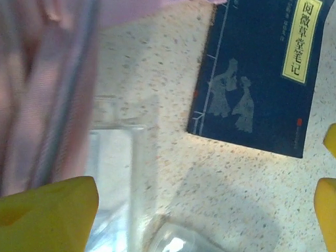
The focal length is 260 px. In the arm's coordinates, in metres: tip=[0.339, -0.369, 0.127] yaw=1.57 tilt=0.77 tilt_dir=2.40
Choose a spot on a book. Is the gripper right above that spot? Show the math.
Book: at (264, 77)
Where the gripper would land: (123, 153)
Gap right in the image ≈ 0.128 m
Gap up in the image ≈ 0.063 m
Image right, in the arm's axes = (cos(yaw), sin(yaw)) = (cos(1.57), sin(1.57)) = (0.001, 1.000)
Image up, in the arm's axes = (-sin(yaw), cos(yaw)) = (-1.000, 0.001)
Move = gap right × image right + gap up × image up = 0.128 × (0.001, 1.000) + 0.063 × (-1.000, 0.001) = (-0.063, 0.128) m
Target = tip + move = (0.339, -0.369) + (-0.063, 0.128) = (0.276, -0.241) m
Length of the move = √((-0.063)² + 0.128²) = 0.143 m
Lined up (within 0.02 m)? 0.143 ≥ 0.02, so no
